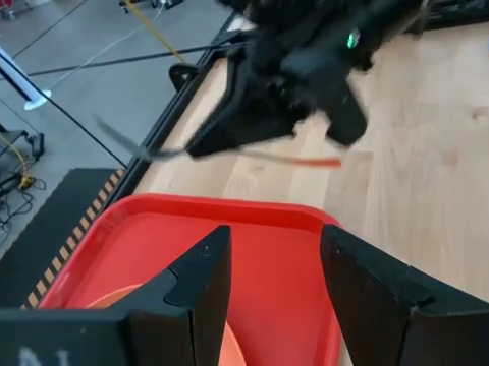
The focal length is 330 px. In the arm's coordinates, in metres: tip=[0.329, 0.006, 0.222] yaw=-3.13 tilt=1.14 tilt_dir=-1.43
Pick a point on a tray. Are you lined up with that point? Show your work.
Tray: at (152, 225)
Going straight down, the gripper lands: below the picture
Error right in the picture ≈ -0.221 m
Error up in the picture ≈ 0.231 m
Picture right, in the arm's axes = (cos(yaw), sin(yaw)) = (cos(-3.13), sin(-3.13)) = (-1.000, -0.012)
Picture up, in the arm's axes = (-sin(yaw), cos(yaw)) = (0.012, -1.000)
Move = error right × picture right + error up × picture up = -0.221 × (-1.000, -0.012) + 0.231 × (0.012, -1.000) = (0.224, -0.228) m
Target = tip + move = (0.329, 0.006) + (0.224, -0.228) = (0.553, -0.222) m
Distance to move = √(0.224² + (-0.228)²) = 0.320 m
Lined up (within 0.02 m)? 0.320 ≥ 0.02, so no
